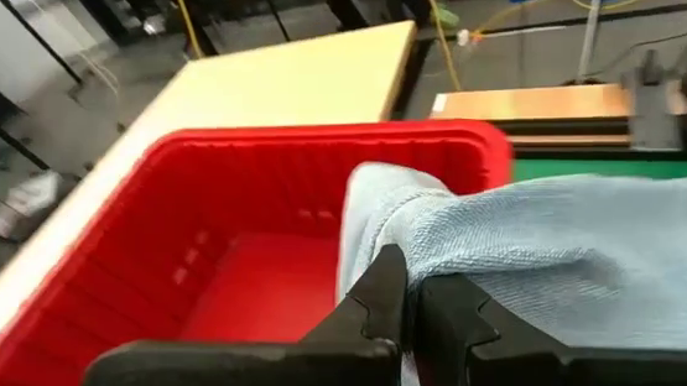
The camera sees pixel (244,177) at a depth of 21.4in.
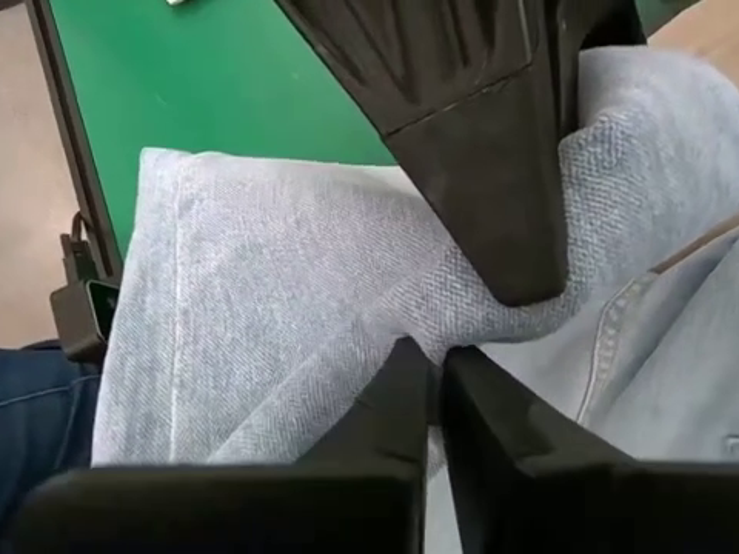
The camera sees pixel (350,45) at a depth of 3.5in.
